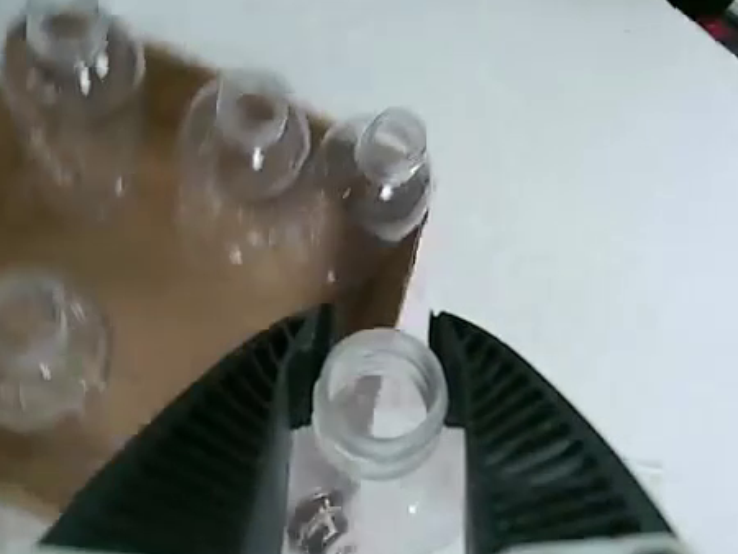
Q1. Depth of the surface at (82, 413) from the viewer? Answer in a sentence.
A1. It's about 29.0 centimetres away.

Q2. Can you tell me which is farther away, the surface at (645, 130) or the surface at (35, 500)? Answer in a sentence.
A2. The surface at (645, 130) sits farther back.

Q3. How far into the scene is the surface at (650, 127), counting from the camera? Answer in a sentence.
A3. It's 40.4 centimetres away.

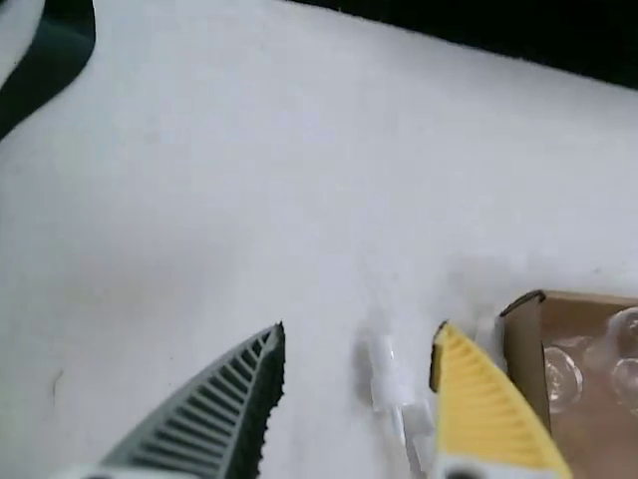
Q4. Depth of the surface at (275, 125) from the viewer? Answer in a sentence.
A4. It's about 31.2 centimetres away.

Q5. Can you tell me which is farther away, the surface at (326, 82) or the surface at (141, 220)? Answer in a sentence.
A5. The surface at (326, 82) sits farther back.

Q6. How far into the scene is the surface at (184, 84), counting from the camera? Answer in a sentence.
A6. It's 32.0 centimetres away.

